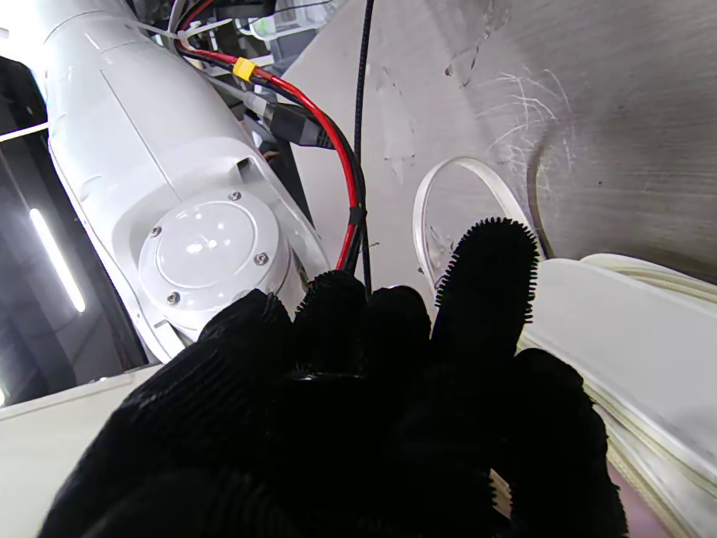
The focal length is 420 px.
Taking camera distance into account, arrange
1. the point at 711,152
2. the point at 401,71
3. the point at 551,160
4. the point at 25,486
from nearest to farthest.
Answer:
the point at 711,152 < the point at 551,160 < the point at 401,71 < the point at 25,486

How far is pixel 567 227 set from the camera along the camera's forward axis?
25.3 cm

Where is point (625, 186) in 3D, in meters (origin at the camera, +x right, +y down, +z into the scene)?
(0.120, -0.037, 0.214)

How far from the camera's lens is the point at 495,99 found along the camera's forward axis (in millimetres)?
273

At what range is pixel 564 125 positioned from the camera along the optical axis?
0.234 m

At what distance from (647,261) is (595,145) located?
5.9cm

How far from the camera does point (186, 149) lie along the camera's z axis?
0.210 m

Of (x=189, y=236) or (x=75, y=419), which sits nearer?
(x=189, y=236)

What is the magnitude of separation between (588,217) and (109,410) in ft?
3.025

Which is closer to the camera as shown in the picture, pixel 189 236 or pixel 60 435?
pixel 189 236

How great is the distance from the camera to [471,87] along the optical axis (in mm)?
288

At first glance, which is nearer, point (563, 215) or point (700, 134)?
point (700, 134)

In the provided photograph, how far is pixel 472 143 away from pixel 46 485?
0.898 metres

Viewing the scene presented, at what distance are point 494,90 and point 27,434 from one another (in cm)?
98.6

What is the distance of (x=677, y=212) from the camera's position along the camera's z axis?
0.196 meters

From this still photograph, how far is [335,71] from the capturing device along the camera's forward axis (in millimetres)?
432

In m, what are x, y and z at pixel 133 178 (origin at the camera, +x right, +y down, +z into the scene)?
(-0.115, -0.046, 0.203)

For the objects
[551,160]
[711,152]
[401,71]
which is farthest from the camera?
[401,71]

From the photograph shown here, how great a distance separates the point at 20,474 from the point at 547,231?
94.9 centimetres

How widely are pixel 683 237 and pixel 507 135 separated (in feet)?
0.366

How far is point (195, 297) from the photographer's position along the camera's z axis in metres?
0.189

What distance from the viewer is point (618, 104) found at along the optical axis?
20.5 centimetres

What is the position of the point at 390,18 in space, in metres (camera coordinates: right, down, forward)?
(0.023, -0.195, 0.344)
